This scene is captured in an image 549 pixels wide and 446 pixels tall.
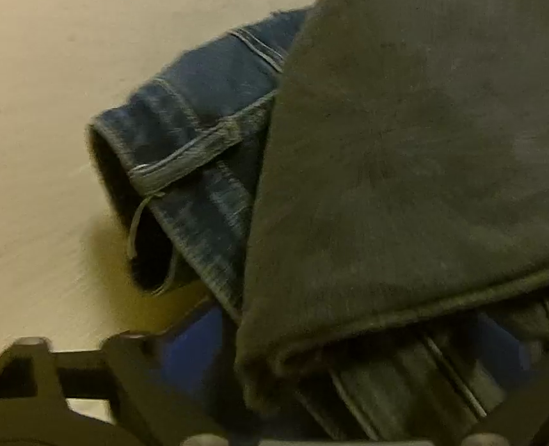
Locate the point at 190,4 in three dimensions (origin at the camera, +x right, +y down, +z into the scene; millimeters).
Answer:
(-66, -156, 319)

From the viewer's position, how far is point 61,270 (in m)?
0.313

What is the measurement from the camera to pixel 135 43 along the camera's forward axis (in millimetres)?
302

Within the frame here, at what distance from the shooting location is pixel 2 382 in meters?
0.085

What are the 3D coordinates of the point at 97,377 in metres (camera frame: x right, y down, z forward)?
(-0.038, 0.032, 0.093)

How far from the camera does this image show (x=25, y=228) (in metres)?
0.289

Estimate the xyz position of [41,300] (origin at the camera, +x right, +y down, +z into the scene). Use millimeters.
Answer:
(-167, 55, 308)

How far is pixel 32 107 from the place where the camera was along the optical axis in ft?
0.888

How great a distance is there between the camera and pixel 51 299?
0.312m

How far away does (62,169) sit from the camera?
0.296 metres

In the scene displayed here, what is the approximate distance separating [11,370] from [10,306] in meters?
0.243

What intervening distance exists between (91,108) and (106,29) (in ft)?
0.174

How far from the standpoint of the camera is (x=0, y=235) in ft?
0.912

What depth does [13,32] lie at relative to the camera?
24.7 cm
